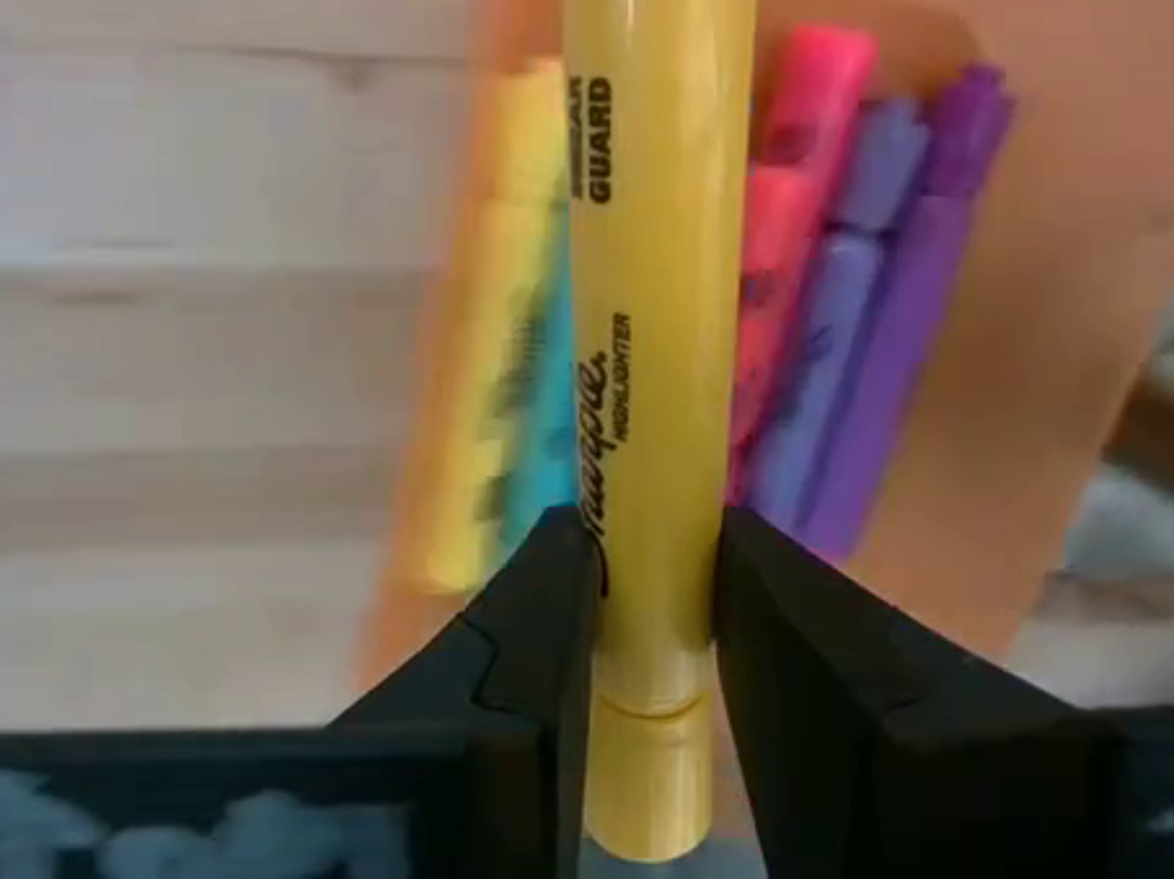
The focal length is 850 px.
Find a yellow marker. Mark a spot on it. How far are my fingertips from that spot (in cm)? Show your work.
Where the fingertips would meet: pixel (667, 553), depth ~ 10.9 cm
Yellow marker: pixel (518, 218), depth ~ 18.1 cm
Ahead = object depth - fingertip depth = 18.1 - 10.9 = 7.2 cm
Right of the fingertips ~ -2.5 cm
Down from the fingertips ~ -5.9 cm
Distance = sqrt(ahead**2 + right**2 + down**2) = sqrt(7.2**2 + (-2.5)**2 + (-5.9)**2) = 9.6 cm
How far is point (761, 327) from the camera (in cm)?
18.4
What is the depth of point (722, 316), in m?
0.087
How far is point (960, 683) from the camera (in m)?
0.064
